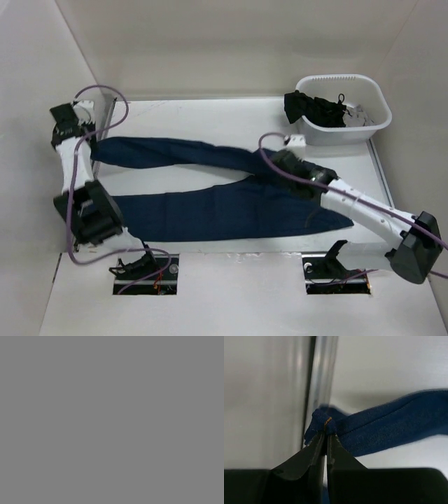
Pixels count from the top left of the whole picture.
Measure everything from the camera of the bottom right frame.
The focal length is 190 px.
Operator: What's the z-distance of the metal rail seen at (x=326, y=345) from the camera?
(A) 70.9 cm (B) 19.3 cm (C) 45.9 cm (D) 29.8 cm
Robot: (D) 29.8 cm
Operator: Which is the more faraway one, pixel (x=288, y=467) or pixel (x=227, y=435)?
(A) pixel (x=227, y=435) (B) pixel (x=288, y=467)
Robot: (A) pixel (x=227, y=435)
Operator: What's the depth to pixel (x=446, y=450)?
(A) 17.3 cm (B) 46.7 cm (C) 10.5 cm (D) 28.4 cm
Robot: (D) 28.4 cm
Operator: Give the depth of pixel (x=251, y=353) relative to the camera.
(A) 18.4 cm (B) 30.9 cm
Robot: (B) 30.9 cm
